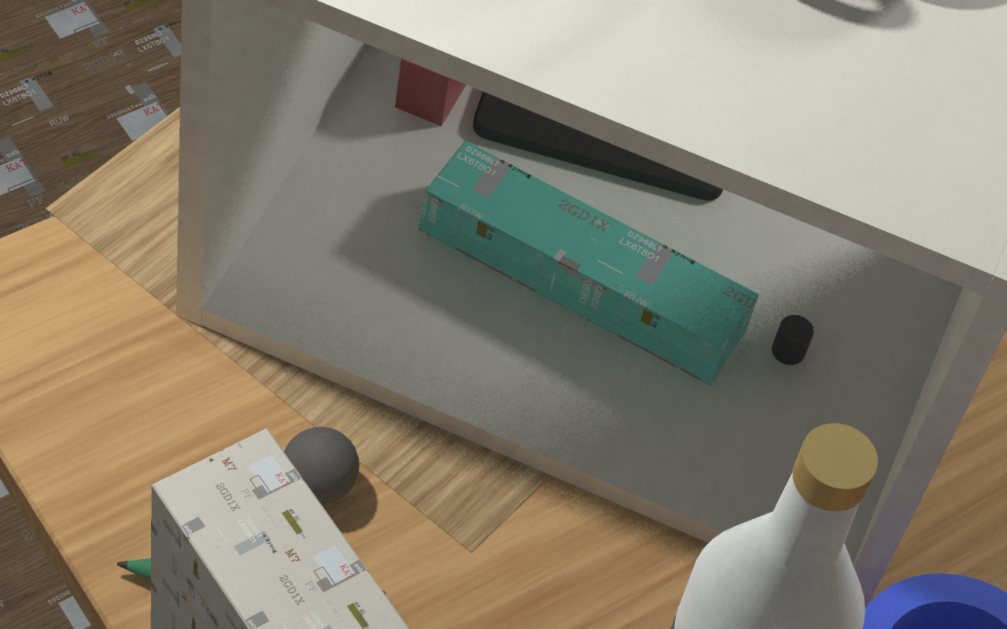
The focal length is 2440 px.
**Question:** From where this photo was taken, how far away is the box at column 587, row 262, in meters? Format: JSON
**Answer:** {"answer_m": 1.30}

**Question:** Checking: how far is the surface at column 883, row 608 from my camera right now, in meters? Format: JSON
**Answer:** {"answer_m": 1.20}

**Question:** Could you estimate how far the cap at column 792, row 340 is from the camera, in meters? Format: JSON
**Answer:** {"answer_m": 1.30}

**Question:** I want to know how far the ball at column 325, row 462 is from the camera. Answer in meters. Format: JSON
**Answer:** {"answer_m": 1.22}

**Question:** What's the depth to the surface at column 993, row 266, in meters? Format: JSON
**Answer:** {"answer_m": 1.03}

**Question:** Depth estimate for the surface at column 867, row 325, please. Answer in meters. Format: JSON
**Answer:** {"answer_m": 1.34}

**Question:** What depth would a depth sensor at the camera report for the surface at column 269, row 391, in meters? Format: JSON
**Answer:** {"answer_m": 1.29}

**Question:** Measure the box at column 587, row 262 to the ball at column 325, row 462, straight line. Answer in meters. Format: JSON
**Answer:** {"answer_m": 0.18}

